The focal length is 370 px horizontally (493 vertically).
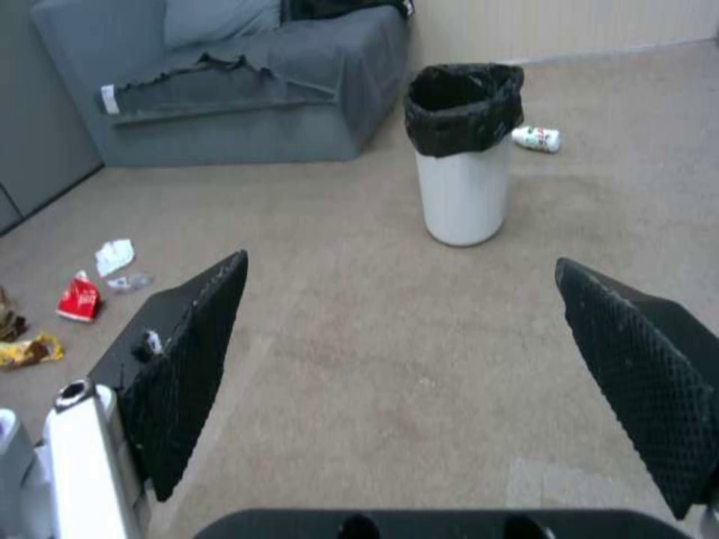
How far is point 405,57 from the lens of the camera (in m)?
1.595

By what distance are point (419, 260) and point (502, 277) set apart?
189 mm

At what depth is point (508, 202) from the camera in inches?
37.07

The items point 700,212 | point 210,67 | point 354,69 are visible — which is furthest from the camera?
point 210,67

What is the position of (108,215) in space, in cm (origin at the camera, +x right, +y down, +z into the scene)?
(-101.3, -17.8, 146.3)

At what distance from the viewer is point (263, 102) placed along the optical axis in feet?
4.241

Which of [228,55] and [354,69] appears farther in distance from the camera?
[228,55]

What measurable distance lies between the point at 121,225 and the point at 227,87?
560 mm

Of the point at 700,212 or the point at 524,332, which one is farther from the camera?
the point at 700,212

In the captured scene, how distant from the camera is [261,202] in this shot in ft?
4.078

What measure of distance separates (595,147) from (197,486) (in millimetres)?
1157

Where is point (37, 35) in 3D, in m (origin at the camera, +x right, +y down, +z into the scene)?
(-1.429, -0.793, 1.608)

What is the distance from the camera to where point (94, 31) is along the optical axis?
5.349 ft

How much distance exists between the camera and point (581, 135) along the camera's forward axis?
1.081 meters

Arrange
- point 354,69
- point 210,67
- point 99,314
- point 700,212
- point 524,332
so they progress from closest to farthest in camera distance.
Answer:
point 524,332 < point 700,212 < point 99,314 < point 354,69 < point 210,67

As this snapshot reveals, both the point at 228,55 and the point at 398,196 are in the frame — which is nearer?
the point at 398,196

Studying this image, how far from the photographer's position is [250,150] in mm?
1451

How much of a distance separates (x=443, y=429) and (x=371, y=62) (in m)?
0.968

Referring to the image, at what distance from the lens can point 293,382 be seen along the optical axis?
0.709 m

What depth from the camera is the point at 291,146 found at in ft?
4.468

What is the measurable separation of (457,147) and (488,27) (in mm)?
1128

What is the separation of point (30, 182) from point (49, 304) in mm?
840

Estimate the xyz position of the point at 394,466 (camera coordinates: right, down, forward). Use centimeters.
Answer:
(5.3, 21.9, 55.8)
